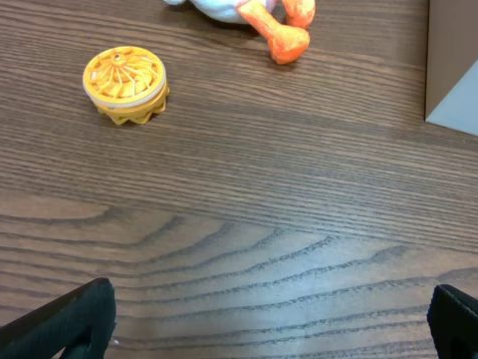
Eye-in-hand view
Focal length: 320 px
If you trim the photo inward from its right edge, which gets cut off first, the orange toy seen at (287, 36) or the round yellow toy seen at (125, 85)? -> the orange toy
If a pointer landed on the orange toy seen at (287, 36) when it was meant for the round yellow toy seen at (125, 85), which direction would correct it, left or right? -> left
